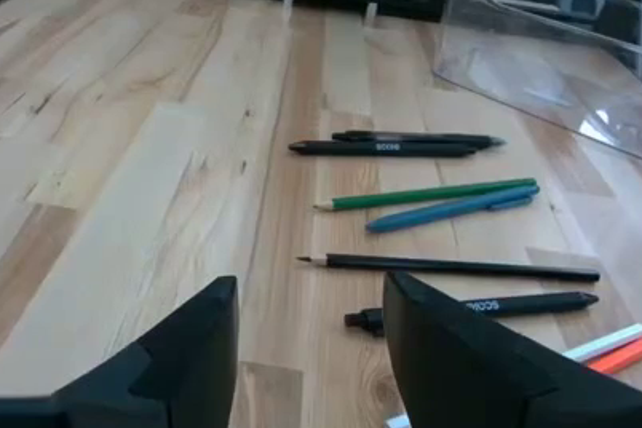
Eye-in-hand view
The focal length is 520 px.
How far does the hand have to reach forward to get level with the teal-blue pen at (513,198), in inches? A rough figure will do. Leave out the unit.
10
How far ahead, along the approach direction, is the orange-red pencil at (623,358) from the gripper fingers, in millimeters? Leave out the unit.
115
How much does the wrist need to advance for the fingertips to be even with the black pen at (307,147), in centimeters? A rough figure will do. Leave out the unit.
27
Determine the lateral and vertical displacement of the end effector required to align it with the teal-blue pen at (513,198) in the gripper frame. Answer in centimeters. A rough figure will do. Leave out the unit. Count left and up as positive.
-16, -6
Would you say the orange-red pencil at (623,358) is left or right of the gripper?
right
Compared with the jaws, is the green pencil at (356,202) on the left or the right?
right
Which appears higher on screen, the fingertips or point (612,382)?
the fingertips
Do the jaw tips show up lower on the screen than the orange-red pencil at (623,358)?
no
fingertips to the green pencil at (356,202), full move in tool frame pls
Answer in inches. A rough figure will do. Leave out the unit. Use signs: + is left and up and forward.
-2, -2, 9
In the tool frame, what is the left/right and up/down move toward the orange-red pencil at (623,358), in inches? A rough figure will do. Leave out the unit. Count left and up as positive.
-7, -4
